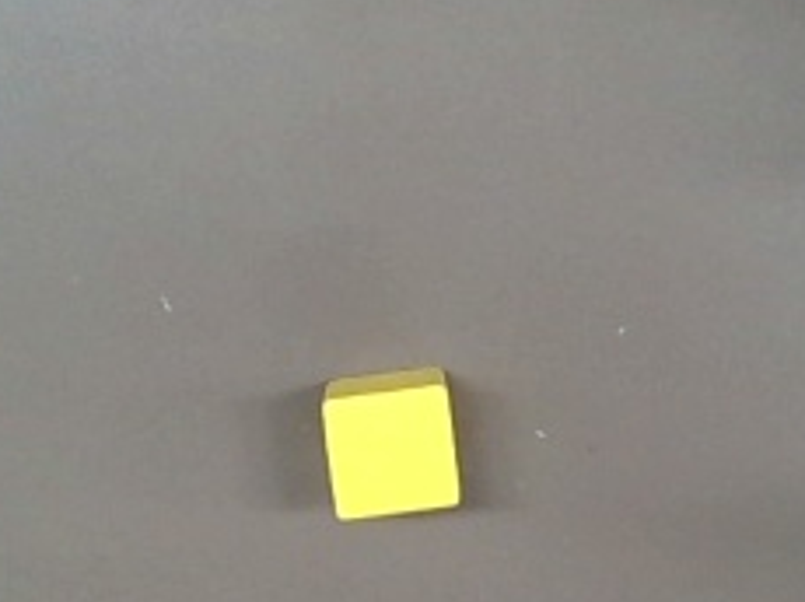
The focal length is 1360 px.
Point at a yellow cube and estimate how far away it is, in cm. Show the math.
Location: (390, 442)
Edge pixels: (382, 377), (399, 512)
Size in pixels = √((399 - 382)² + (512 - 377)²) = 136 px
Physical size ≈ 5.4 cm
Distance = focal length × physical size / size in pixels = 1360 × 5.4 / 136 = 54.0 cm
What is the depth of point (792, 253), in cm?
56.7
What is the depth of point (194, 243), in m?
0.57
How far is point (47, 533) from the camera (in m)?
0.59
